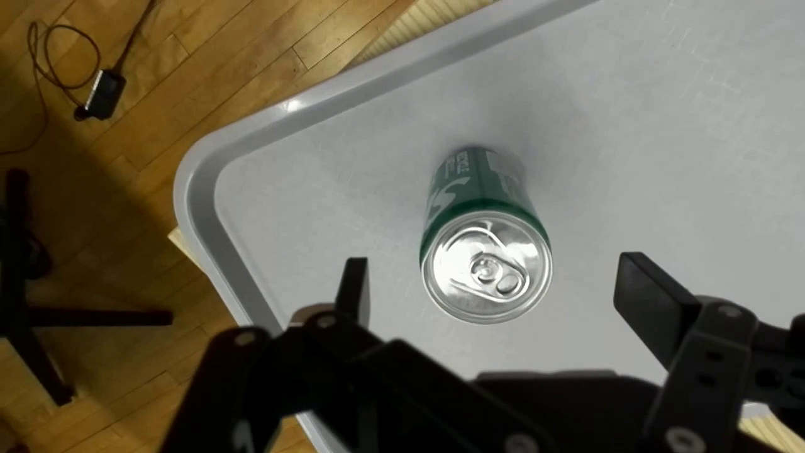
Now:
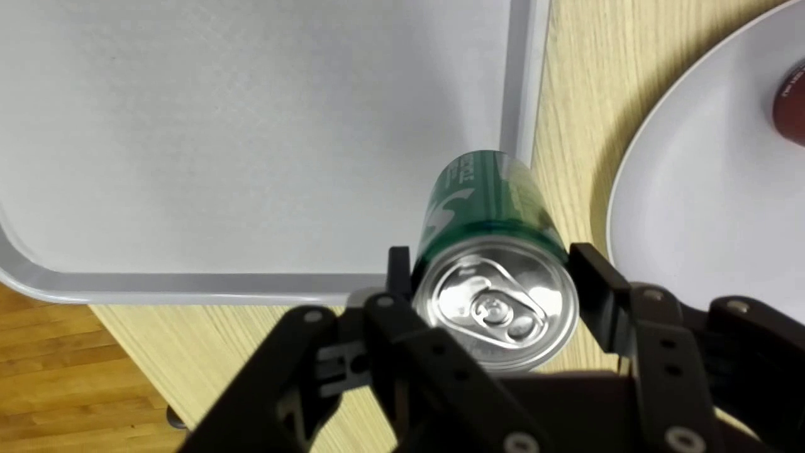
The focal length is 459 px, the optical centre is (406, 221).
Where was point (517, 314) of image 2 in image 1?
moved
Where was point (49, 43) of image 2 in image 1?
[372, 251]
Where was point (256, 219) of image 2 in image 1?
[583, 355]
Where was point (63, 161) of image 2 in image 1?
hidden
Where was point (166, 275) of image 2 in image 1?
hidden
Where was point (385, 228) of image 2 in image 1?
hidden
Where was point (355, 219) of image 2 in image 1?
hidden
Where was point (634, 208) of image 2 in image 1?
out of view
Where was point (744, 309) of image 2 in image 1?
on the gripper
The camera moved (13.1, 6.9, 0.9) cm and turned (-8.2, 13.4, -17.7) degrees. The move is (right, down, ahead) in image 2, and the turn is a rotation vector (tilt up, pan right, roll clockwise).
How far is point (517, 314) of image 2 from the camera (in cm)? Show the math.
Match in image 1: it moved, so can't triangulate
Depth ~ 14.4 cm
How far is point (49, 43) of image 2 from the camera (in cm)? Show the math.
Match in image 1: (372, 251)
Lens distortion: small
Without the rotation = (372, 251) rotated by (8.2, -13.4, 17.7) degrees = (264, 156)
Shift in x = 264 - 49 = 215 px
Pixels from centre = 264 - 406 = -142 px
Depth = (focal length * move right - pixels from centre * move ahead) / shift = (459 * 13.1 - (-142) * 0.9) / 215 = (6012.9 - (-127.8)) / 215 = 6140.7 / 215 = 28.6 cm
